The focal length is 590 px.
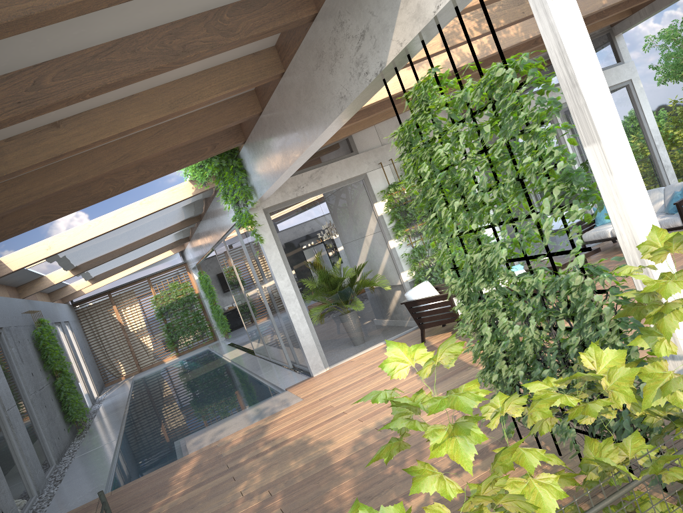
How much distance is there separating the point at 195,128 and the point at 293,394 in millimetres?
4023

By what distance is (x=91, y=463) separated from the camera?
9.02 m

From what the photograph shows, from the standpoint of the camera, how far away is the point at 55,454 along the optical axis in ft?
32.6

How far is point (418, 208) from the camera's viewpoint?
4.12m

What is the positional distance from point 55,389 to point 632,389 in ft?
40.4

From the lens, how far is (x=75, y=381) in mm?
12718

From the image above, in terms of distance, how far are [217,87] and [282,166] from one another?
145 cm

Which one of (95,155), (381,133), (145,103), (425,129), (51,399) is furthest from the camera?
(51,399)

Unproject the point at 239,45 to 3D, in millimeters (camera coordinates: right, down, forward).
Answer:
(-739, -1524, 4270)

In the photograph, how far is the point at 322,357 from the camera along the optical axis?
906cm

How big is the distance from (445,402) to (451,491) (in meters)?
0.23

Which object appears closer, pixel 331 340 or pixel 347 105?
pixel 347 105

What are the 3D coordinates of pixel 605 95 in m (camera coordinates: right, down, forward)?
(1.11, -0.67, 2.47)

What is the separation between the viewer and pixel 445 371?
260 inches

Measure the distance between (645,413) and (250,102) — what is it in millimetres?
5409

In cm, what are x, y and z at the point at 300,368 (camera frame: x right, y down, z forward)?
(-70, 191, 1012)

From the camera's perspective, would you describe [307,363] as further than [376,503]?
Yes

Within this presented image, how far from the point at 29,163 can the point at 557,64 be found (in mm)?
4049

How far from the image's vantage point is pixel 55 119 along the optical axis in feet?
15.6

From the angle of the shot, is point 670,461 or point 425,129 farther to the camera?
point 425,129

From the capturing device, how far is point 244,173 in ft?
26.3

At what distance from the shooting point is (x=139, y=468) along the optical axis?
26.1ft

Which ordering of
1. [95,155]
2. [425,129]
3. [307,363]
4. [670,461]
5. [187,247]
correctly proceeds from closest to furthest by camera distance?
1. [670,461]
2. [425,129]
3. [95,155]
4. [307,363]
5. [187,247]
